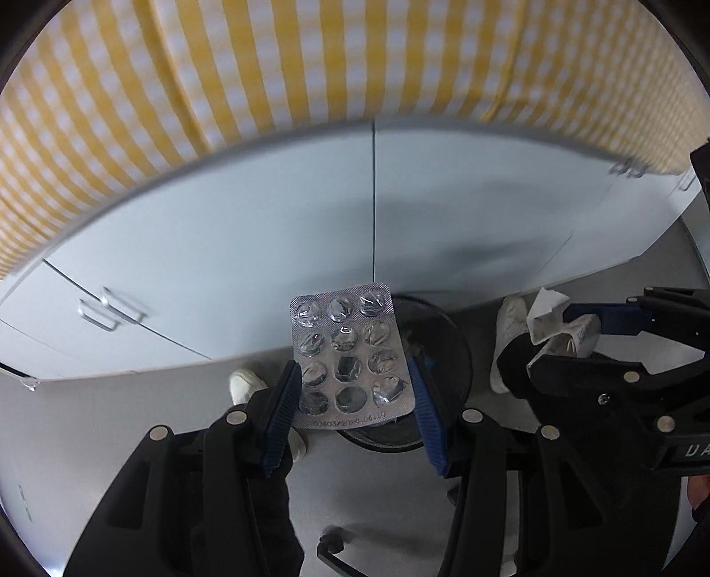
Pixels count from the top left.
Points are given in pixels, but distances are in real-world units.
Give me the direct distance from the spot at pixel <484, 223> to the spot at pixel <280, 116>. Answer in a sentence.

The distance from the spot at pixel <484, 223> to the spot at pixel <280, 116> is 10.8 inches.

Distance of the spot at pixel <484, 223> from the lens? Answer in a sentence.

The depth at the spot at pixel <484, 223> is 12.1 inches.

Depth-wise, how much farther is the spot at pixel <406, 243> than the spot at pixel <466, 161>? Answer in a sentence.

In this image, the spot at pixel <406, 243> is behind the spot at pixel <466, 161> by roughly 4.3 inches.

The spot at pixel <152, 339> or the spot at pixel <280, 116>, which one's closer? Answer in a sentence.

Of the two, the spot at pixel <280, 116> and the spot at pixel <152, 339>, the one nearest the camera is the spot at pixel <280, 116>.

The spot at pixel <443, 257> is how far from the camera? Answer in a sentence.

In camera coordinates, the spot at pixel <443, 257> has a depth of 14.4 inches.

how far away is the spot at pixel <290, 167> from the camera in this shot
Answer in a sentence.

In this image, the depth of the spot at pixel <290, 167> is roughly 7.4 inches.

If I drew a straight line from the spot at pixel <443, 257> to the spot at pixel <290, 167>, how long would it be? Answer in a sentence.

The vector from the spot at pixel <443, 257> to the spot at pixel <290, 167> has a length of 9.9 inches.

